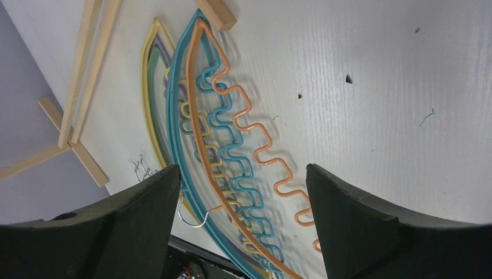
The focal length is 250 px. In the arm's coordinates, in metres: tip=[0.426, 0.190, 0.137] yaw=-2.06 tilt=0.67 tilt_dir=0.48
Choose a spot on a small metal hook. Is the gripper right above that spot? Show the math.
Small metal hook: at (216, 208)
Spot straight below the gripper: (315, 101)
Offset right in the picture: about -0.111 m
Offset up in the picture: about -0.178 m
Picture right, in the arm's axes = (cos(yaw), sin(yaw)) = (cos(-2.06), sin(-2.06)) = (-0.470, -0.883)
Picture up, in the arm's axes = (-sin(yaw), cos(yaw)) = (0.883, -0.470)
Move = offset right * picture right + offset up * picture up = -0.111 * (-0.470, -0.883) + (-0.178) * (0.883, -0.470) = (-0.105, 0.182) m
Target = tip + move = (0.426, 0.190) + (-0.105, 0.182) = (0.321, 0.372) m
Length of the move = sqrt((-0.105)^2 + 0.182^2) = 0.210 m
Lined up (within 0.02 m)? 0.210 >= 0.02, so no
